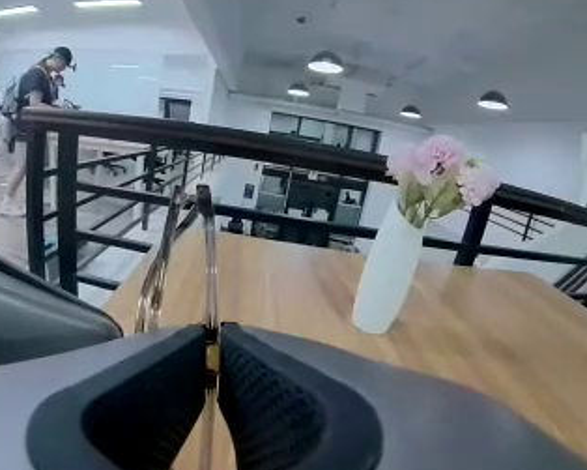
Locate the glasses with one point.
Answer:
(208, 238)

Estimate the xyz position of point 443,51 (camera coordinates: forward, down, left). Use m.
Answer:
(4.204, -2.961, -2.766)

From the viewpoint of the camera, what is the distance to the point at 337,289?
56.3 cm

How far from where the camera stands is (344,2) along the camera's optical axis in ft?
10.547

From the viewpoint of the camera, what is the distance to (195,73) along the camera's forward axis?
13.382 feet

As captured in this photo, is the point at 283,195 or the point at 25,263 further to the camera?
the point at 283,195

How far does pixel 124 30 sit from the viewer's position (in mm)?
3360

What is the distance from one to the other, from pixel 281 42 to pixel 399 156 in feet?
17.247

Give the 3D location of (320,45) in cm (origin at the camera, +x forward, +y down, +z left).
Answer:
(450.5, -334.0, -64.7)

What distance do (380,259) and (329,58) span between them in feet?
12.784

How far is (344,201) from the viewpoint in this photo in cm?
686.6

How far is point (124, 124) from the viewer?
2.112 ft

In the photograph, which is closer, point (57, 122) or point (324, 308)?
point (324, 308)

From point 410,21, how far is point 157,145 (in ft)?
14.943

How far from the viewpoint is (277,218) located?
85.0cm

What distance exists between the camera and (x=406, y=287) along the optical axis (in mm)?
426

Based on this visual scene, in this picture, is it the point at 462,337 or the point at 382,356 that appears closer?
the point at 382,356

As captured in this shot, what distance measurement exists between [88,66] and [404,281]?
560.4 cm
